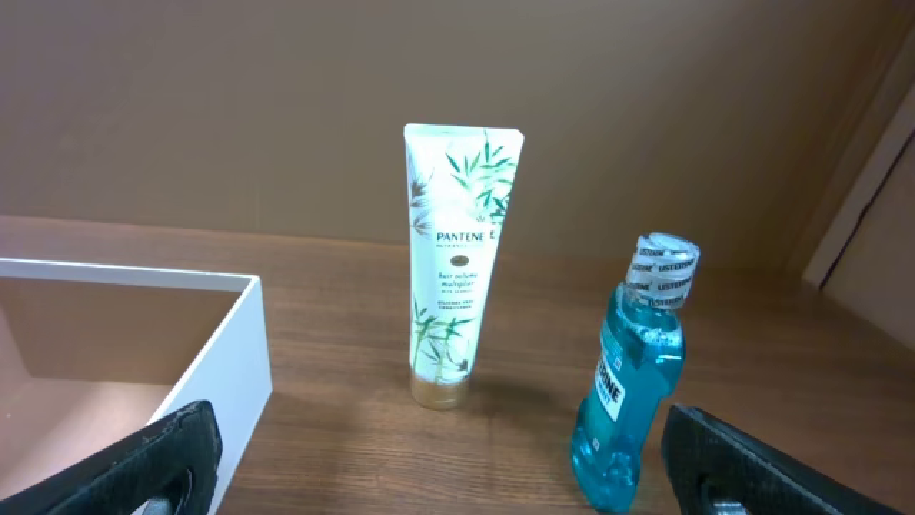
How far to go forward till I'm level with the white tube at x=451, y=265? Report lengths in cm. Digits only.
20.8
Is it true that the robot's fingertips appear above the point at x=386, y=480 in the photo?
yes
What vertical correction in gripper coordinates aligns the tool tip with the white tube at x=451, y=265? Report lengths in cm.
down by 6.3
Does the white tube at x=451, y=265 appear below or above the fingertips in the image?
above
